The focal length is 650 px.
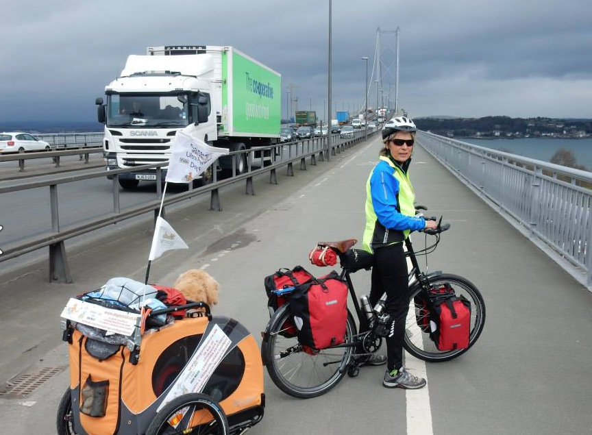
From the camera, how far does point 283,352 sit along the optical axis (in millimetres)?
4305

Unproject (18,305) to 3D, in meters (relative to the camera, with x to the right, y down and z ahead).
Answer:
(-2.81, 0.89, 6.57)

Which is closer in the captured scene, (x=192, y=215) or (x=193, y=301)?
(x=193, y=301)

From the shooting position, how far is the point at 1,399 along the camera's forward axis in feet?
14.5

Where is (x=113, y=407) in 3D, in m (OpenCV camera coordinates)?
(-0.87, 0.91, 3.11)

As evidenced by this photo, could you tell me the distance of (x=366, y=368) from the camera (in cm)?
492

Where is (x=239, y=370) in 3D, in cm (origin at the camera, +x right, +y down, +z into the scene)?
(-32, 86, 364)

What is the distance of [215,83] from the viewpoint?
67.3 feet

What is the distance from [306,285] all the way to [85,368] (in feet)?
4.76

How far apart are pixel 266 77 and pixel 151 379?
25.1 m

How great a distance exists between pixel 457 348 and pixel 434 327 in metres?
0.25

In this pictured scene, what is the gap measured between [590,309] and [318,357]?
10.6 ft

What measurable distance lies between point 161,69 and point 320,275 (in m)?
12.8

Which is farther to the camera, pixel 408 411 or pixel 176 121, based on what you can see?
pixel 176 121

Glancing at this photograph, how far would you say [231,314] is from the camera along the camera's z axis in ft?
20.4

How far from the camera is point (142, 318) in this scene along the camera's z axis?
3.05 meters

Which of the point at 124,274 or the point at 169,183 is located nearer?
the point at 124,274

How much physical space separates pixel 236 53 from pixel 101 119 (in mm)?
5077

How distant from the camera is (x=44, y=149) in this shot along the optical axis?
1524 inches

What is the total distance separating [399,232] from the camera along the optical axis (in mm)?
4324

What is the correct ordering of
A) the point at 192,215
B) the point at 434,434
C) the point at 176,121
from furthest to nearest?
the point at 176,121
the point at 192,215
the point at 434,434

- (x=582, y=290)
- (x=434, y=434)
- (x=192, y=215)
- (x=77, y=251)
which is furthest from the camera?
(x=192, y=215)

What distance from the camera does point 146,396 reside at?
10.4 ft
